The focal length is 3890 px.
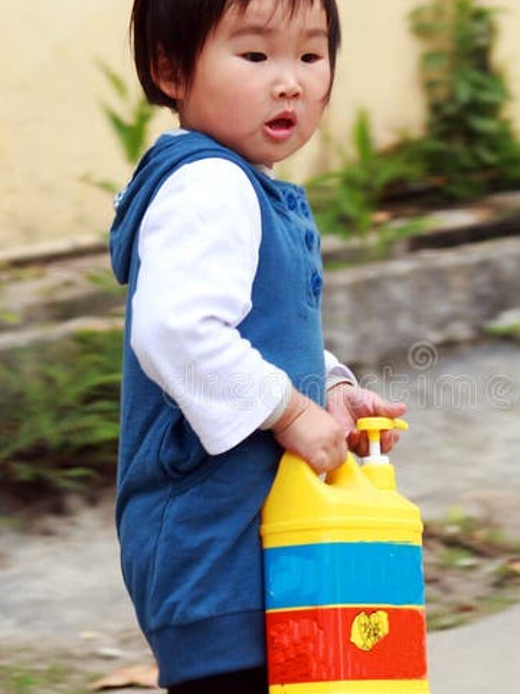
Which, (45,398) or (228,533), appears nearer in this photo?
(228,533)

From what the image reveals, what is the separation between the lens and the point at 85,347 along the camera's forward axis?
9.14m

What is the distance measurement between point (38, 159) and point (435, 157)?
2.09 m

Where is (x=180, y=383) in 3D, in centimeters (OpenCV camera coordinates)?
(-10, 4, 475)

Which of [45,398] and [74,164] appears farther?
[74,164]

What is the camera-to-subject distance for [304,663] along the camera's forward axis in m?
4.83

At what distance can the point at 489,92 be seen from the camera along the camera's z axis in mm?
12141

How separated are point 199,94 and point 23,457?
4.02 metres

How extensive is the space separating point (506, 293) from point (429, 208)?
78cm

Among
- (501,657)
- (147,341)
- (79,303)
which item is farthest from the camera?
(79,303)

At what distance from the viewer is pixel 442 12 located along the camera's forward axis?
474 inches

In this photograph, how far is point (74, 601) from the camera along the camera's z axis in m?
8.35

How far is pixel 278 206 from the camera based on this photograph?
505 centimetres

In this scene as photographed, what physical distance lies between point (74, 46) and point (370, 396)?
5.24 m

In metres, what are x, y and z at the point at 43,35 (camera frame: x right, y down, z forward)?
(-0.57, -0.83, 10.35)

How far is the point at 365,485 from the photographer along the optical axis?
5.02 meters

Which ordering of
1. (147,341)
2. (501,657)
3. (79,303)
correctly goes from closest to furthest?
(147,341) < (501,657) < (79,303)

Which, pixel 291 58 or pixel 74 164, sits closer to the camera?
pixel 291 58

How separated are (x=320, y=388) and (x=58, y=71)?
5309mm

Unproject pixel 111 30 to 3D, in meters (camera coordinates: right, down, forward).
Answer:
(-0.40, -0.86, 10.60)

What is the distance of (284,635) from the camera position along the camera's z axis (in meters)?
4.86

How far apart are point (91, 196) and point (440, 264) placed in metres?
1.03

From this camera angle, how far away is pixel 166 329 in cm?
472
